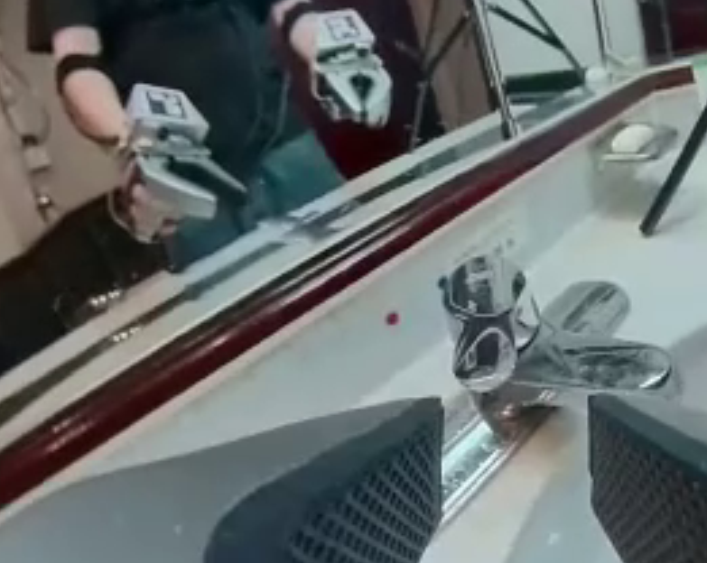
Q1. How much further away from here is the spot at (x=656, y=112) than the spot at (x=326, y=377)? Give it in cm.
A1. 9.7 centimeters

Q2. How far off is the spot at (x=621, y=456) from whoever took this picture? Give it in cm.
A2. 8.8 centimeters

Q3. Which is closest to the camera between the spot at (x=499, y=534) and the spot at (x=683, y=77)?
A3. The spot at (x=499, y=534)

Q4. From where the camera stands, is the spot at (x=572, y=125) or the spot at (x=532, y=521) closer?
A4. The spot at (x=532, y=521)

